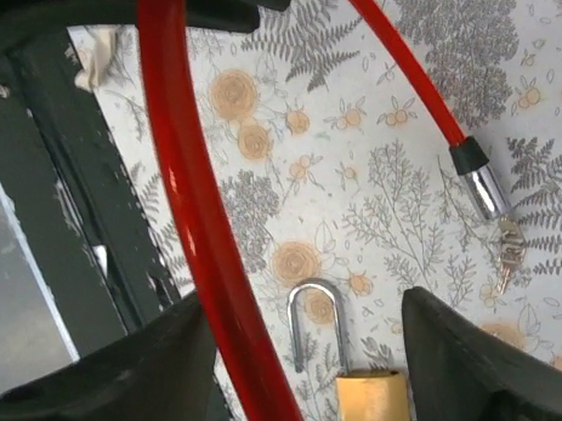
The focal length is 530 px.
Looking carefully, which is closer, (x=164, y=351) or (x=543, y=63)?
(x=164, y=351)

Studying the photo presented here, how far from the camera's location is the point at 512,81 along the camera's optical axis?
0.374m

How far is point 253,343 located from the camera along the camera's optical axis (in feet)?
0.392

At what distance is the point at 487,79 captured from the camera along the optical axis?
378mm

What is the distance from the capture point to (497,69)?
37.6cm

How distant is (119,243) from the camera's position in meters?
0.473

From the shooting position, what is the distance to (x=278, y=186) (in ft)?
1.411

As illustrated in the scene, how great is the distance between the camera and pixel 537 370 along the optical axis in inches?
3.14

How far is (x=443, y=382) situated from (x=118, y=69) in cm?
41.9

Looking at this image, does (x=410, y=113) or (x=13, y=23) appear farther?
(x=410, y=113)

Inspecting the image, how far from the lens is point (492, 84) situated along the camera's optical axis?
37.8cm

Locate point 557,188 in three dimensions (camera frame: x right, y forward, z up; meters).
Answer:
(0.206, 0.377, 0.016)

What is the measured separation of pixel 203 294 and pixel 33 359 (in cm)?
46.6

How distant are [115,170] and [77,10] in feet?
1.109

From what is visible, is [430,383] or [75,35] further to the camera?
[75,35]

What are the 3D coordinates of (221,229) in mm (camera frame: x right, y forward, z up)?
(-13, 121, -5)

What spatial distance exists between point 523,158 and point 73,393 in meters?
0.378
